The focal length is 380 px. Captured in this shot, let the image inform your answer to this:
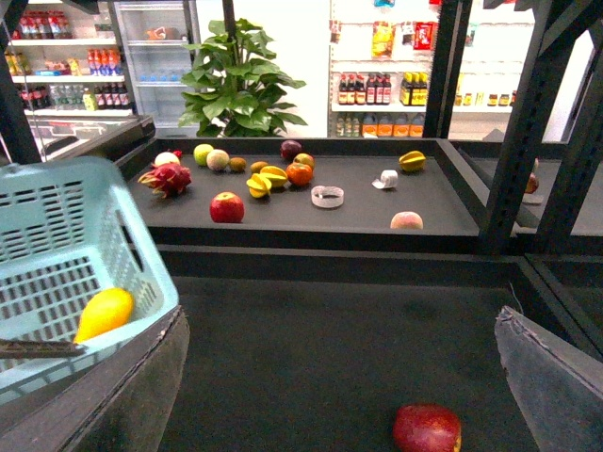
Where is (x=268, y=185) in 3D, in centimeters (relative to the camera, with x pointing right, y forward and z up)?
(-10.2, 118.0, 14.0)

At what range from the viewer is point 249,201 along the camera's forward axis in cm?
117.5

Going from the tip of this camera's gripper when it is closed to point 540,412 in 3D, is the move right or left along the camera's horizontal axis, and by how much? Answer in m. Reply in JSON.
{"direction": "right", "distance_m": 0.045}

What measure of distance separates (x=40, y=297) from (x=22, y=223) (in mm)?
117

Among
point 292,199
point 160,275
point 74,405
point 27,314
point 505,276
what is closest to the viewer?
point 74,405

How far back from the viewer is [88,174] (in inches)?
23.03

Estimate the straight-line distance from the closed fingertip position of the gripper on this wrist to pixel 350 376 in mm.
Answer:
559

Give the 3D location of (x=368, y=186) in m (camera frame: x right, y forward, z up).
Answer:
(0.223, 1.244, 0.144)

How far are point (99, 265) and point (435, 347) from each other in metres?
0.596

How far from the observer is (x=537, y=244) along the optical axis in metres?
0.835

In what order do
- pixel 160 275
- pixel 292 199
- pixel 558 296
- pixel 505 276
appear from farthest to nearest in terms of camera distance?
1. pixel 292 199
2. pixel 505 276
3. pixel 558 296
4. pixel 160 275

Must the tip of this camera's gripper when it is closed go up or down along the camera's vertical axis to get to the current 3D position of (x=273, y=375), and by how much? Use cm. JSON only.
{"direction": "down", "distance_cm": 21.7}

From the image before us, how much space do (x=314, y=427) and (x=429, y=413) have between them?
161 mm

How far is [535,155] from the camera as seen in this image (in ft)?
2.372

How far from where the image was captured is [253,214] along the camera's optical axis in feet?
3.568

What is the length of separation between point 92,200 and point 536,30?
78.9 cm

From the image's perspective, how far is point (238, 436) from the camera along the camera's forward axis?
0.528 m

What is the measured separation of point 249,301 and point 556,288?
1.937 feet

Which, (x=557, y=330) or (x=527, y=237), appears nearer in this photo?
(x=557, y=330)

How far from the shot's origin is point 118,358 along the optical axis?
0.075 m

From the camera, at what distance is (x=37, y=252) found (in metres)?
0.596

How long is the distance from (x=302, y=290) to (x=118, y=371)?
2.409ft

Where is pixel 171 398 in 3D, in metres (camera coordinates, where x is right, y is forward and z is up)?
(-0.031, 0.089, -0.040)

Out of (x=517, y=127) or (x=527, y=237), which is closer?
(x=517, y=127)

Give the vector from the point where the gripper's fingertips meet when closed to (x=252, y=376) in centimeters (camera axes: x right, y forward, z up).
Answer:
(-9.0, 51.8, -21.8)

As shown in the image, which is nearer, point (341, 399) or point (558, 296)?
point (341, 399)

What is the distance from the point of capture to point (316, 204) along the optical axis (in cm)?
111.5
